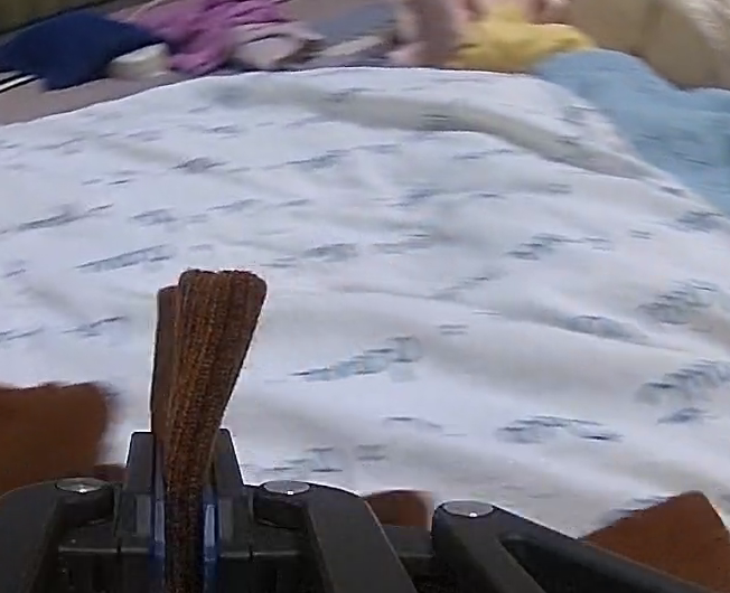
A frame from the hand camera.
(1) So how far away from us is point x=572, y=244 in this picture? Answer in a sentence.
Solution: In camera coordinates, point x=572, y=244 has a depth of 41.0 centimetres.
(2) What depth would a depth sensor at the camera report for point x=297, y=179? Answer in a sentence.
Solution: Point x=297, y=179 appears at a camera distance of 55.0 centimetres.
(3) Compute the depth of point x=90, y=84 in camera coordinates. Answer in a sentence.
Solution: The distance between the lens and point x=90, y=84 is 103.0 centimetres.
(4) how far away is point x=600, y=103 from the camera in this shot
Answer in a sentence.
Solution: Along the camera's viewing axis, point x=600, y=103 is 59.1 centimetres out.
